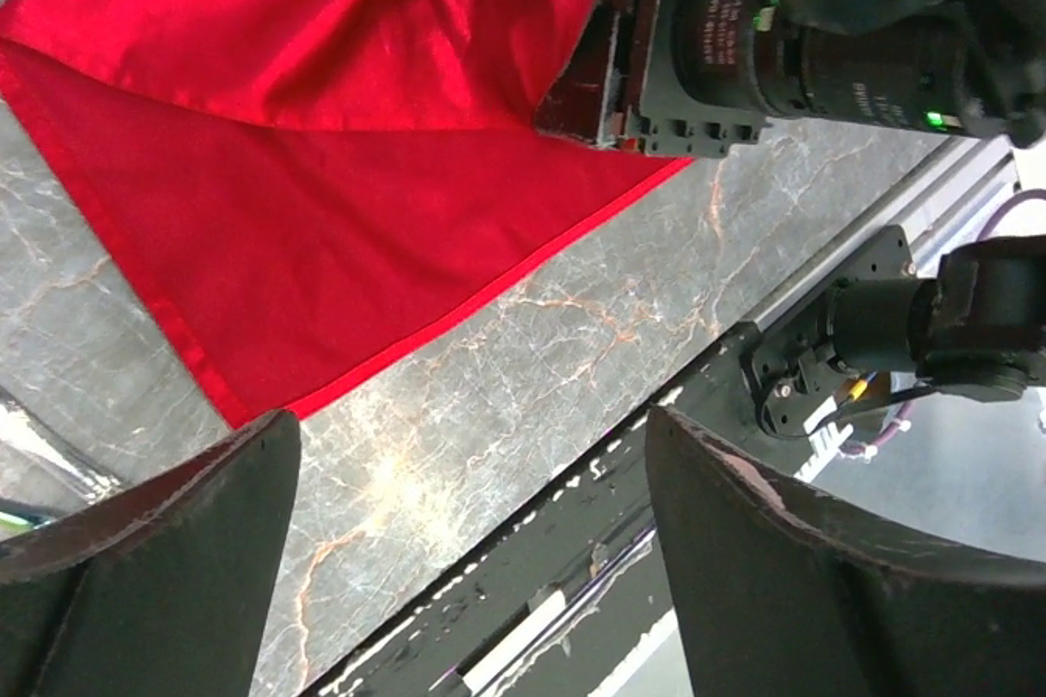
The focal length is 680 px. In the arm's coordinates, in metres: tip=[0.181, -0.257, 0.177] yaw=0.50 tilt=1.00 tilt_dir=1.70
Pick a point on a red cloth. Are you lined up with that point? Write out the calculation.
Red cloth: pixel (271, 111)
Going straight down, the gripper lands at: (288, 389)
Error right in the picture ≈ -0.010 m
Error up in the picture ≈ 0.118 m
Picture right, in the arm's axes = (cos(yaw), sin(yaw)) = (cos(0.50), sin(0.50)) = (0.878, 0.479)
Picture up, in the arm's axes = (-sin(yaw), cos(yaw)) = (-0.479, 0.878)
Move = error right * picture right + error up * picture up = -0.010 * (0.878, 0.479) + 0.118 * (-0.479, 0.878) = (-0.065, 0.099) m
Goal = tip + move = (0.181, -0.257) + (-0.065, 0.099) = (0.116, -0.158) m
Distance to move = sqrt((-0.065)^2 + 0.099^2) = 0.118 m
Lined up (within 0.02 m)? 0.118 >= 0.02, so no
